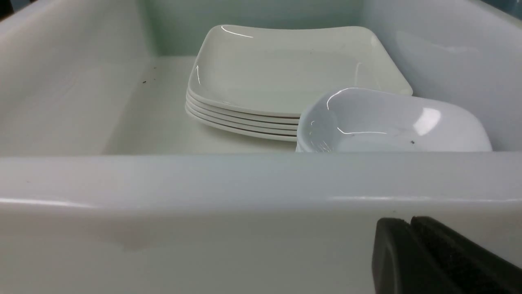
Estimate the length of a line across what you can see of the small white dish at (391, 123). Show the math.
Real size ≈ 12.6 cm
Edges: (300, 120), (477, 119)
Size in the image = √((477 − 300)² + (120 − 119)²) = 177 px
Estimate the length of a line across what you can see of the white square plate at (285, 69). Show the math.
Real size ≈ 23.5 cm
Edges: (192, 70), (400, 72)
Size in the image = √((400 − 192)² + (72 − 70)²) = 208 px
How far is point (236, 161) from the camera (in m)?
0.14
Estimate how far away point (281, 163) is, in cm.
13.5
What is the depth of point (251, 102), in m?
0.42
